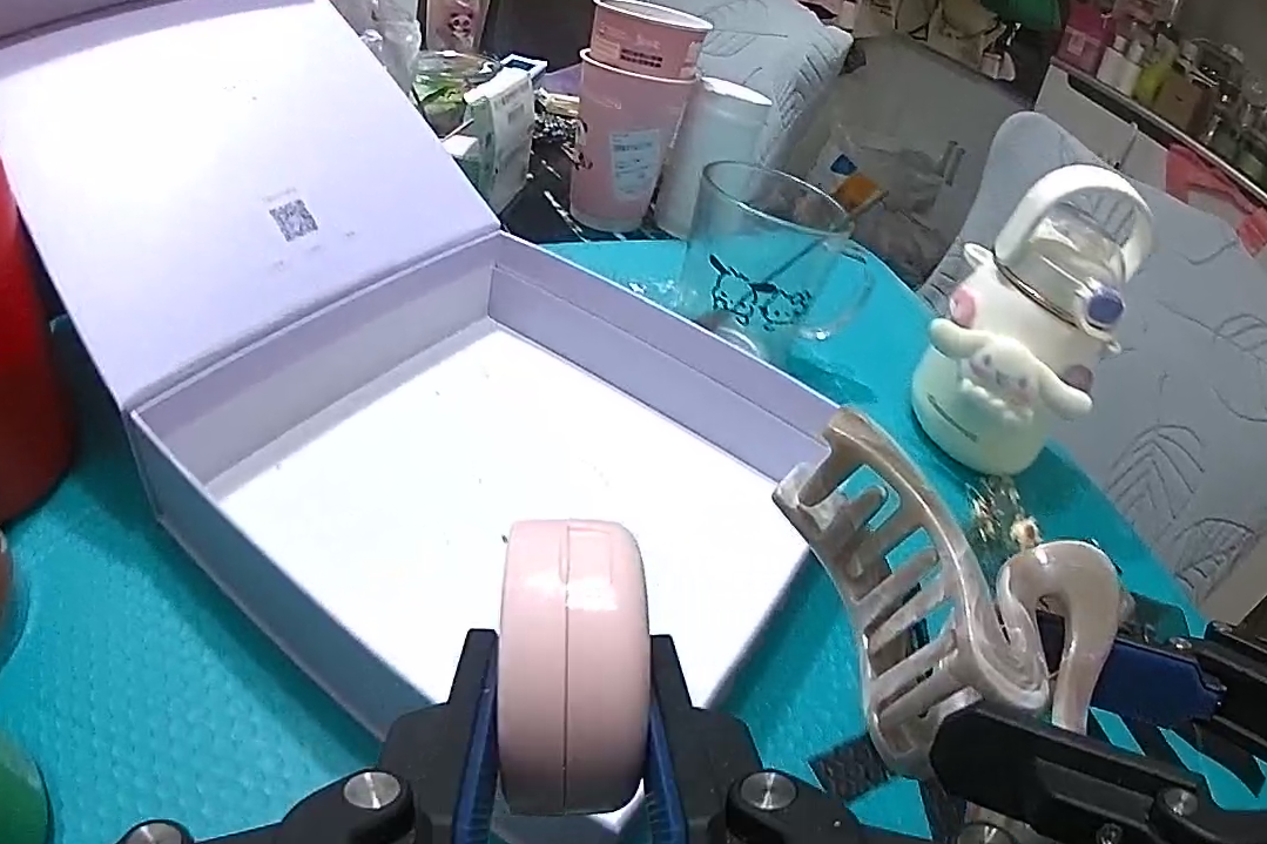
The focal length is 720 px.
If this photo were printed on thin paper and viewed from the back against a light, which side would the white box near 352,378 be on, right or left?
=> Right
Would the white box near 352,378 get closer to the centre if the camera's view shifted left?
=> Yes
